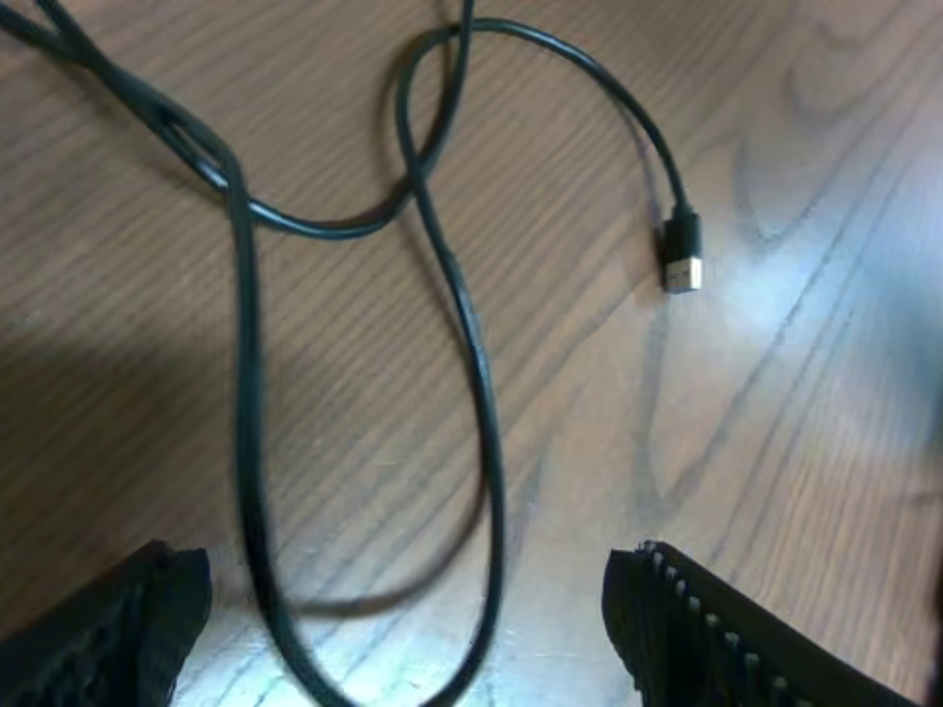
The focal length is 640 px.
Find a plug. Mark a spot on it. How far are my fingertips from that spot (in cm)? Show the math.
Where the fingertips would meet: at (405, 580), depth ≈ 9.5 cm
Plug: at (680, 256), depth ≈ 24.5 cm
Ahead = object depth − fingertip depth = 24.5 − 9.5 = 15.0 cm
Right of the fingertips ≈ 10.4 cm
Down from the fingertips ≈ -7.1 cm
Straight-line distance = √(ahead² + right² + down²) = √(15.0² + 10.4² + (-7.1)²) = 19.6 cm
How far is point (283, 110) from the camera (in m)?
0.20
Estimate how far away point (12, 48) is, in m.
0.17
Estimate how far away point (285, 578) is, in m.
0.16
